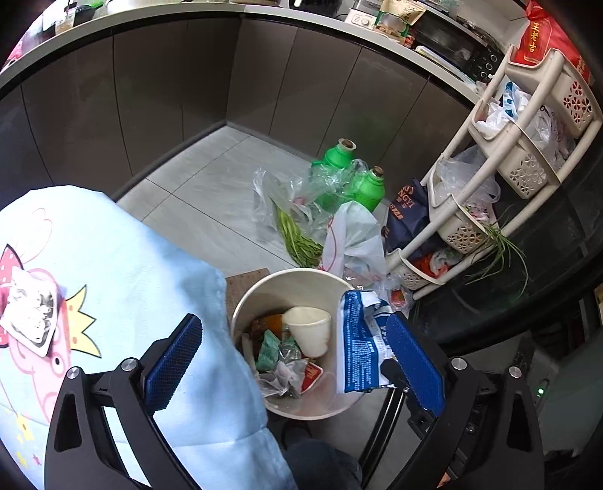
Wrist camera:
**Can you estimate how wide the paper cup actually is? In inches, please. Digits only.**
2.9

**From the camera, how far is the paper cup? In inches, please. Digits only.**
14.7

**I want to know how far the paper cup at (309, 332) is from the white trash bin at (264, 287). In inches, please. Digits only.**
5.3

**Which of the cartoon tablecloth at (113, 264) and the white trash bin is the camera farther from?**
white trash bin

